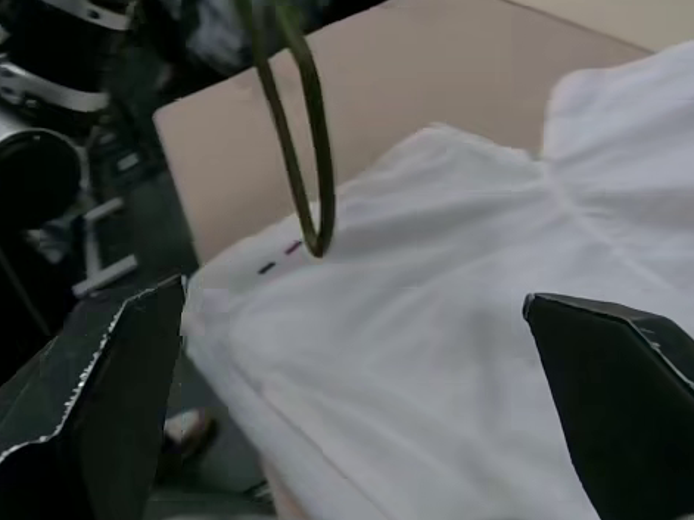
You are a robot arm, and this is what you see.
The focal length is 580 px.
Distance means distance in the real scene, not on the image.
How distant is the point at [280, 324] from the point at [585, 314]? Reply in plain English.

The estimated distance from the point at [280, 324] to the point at [585, 314] is 29 cm.

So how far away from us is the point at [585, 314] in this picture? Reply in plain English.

From the viewpoint of this photo, the point at [585, 314] is 9 cm away.

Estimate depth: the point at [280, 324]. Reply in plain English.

Measured from the camera, the point at [280, 324] is 36 cm away.

